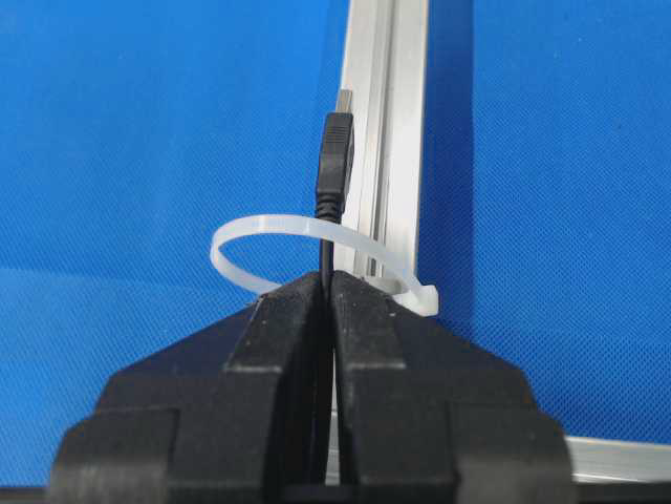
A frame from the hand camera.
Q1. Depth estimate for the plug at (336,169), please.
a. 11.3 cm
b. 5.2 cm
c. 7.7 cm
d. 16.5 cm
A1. d

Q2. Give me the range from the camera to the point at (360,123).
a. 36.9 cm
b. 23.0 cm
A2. b

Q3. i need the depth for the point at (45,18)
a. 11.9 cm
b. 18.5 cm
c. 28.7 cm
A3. c

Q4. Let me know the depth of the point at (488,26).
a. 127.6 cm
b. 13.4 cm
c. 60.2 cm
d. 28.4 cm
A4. d

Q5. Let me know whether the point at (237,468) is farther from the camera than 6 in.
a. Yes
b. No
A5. b

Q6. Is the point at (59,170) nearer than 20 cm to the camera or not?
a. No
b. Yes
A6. a

